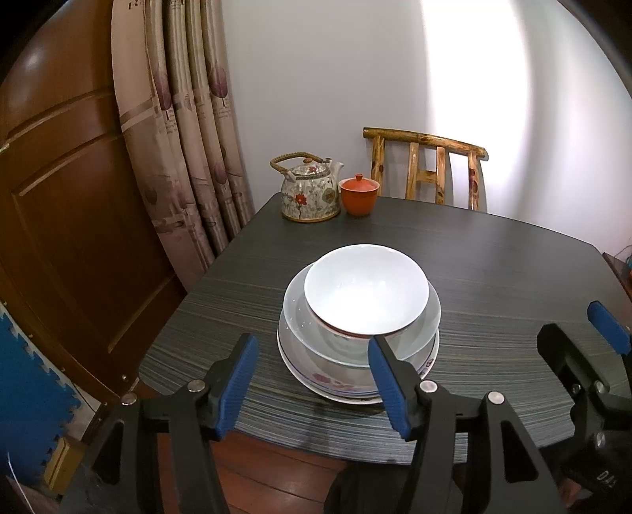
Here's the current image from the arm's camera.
- How far should the jaws open to grab the white bowl at (365, 294) in millimeters?
- The white bowl at (365, 294): about 112 mm.
- Which one is less deep in the scene, the teapot at (310, 191) or the white bowl at (365, 294)?
- Looks like the white bowl.
- From this vantage point, how far off is the wider bowl at (432, 316) in millimeters?
- 200 mm.
